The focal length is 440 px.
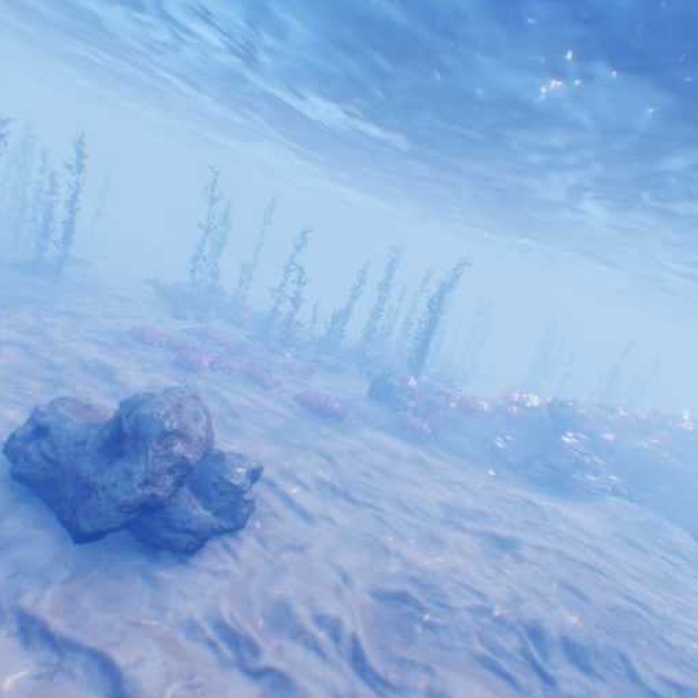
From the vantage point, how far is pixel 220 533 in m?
9.63

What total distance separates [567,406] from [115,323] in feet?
72.4

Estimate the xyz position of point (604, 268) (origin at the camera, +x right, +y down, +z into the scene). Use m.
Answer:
(20.82, -6.60, 36.26)

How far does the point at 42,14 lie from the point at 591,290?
5652 centimetres

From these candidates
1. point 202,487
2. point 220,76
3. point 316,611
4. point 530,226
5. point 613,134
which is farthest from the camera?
point 530,226

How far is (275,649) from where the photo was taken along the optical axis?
24.3ft

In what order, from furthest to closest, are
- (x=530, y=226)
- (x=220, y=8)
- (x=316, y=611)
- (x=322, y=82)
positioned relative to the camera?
(x=530, y=226) > (x=322, y=82) > (x=220, y=8) > (x=316, y=611)

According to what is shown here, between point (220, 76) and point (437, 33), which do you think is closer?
point (437, 33)

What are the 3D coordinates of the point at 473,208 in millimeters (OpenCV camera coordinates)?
(8885, -10018, 31507)

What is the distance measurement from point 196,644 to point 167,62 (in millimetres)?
25966

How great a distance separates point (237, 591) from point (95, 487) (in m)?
3.28

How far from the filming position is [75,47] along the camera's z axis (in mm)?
26261

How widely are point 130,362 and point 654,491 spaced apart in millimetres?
24345

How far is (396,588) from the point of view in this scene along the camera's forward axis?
9679 millimetres

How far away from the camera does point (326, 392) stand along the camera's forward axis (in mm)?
21730

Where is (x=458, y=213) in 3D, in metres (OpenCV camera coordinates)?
(8.71, -10.86, 35.16)

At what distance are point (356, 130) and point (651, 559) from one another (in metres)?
21.8

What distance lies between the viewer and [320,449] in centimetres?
1537

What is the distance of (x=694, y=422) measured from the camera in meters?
26.2

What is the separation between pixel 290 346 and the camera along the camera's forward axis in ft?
92.0

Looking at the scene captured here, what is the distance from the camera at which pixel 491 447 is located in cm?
2051

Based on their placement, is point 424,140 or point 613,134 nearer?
point 613,134

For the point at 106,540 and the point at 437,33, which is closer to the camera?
the point at 106,540
